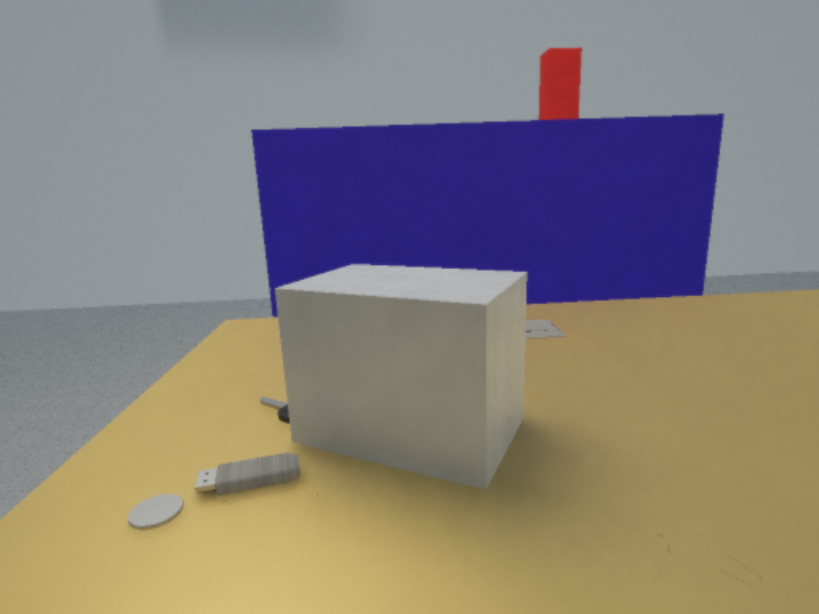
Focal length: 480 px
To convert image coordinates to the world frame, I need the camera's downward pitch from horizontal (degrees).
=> approx. 15°
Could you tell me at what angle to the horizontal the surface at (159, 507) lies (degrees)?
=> approx. 0°
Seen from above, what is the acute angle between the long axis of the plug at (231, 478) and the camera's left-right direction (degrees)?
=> approx. 16°
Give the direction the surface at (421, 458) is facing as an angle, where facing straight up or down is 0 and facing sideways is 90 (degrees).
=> approx. 90°
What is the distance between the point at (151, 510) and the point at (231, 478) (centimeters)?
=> approx. 3.5 cm
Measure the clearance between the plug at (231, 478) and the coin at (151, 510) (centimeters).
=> approx. 0.6 cm
